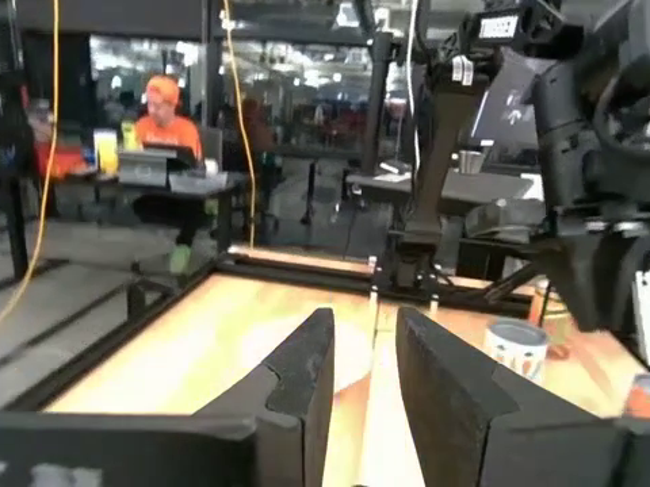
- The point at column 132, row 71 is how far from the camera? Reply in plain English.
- 332 cm or so.
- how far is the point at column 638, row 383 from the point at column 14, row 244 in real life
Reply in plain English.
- They're about 300 cm apart.
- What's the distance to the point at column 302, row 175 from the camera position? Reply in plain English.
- Roughly 357 cm from the viewpoint.
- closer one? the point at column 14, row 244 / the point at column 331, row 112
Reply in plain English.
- The point at column 14, row 244 is nearer the lens.
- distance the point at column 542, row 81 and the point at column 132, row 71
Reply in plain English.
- They're about 359 cm apart.
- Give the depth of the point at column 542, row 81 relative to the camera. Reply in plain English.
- Somewhere near 35 cm.
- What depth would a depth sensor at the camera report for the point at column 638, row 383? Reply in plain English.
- That's 48 cm.
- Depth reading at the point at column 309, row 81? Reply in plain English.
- About 354 cm.
